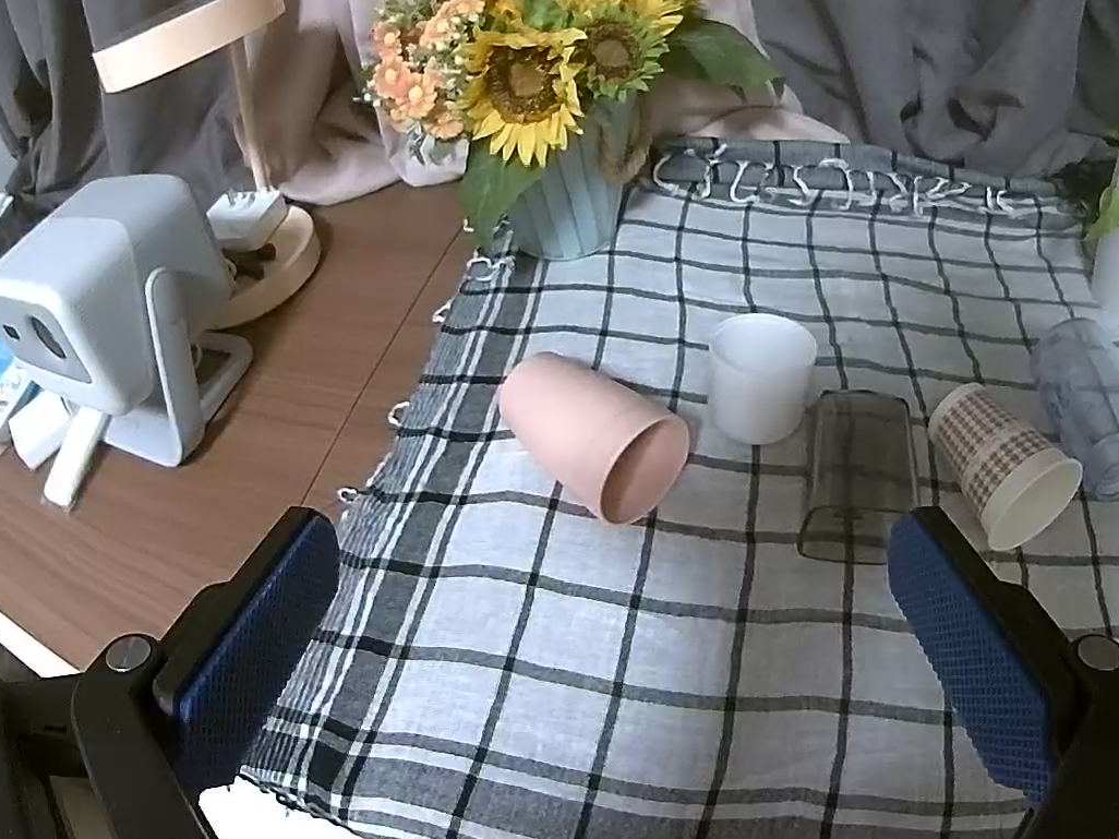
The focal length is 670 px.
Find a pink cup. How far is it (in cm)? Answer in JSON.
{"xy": [611, 445], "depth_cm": 34.8}
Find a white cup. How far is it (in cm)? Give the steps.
Pixel: (762, 356)
Edge pixels: (746, 443), (769, 314)
Span in pixels = √((769 − 746)² + (443 − 314)²) = 131 px
Actual span ≈ 8.4 cm
Depth = focal length × actual span ÷ span in pixels = 670 × 8.4 ÷ 131 = 43.0 cm
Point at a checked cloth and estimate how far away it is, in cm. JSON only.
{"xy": [672, 706], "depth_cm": 29.9}
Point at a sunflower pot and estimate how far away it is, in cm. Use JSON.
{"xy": [568, 214], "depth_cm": 55.7}
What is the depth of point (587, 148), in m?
0.509
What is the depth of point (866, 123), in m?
0.615
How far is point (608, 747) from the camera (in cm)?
28.3
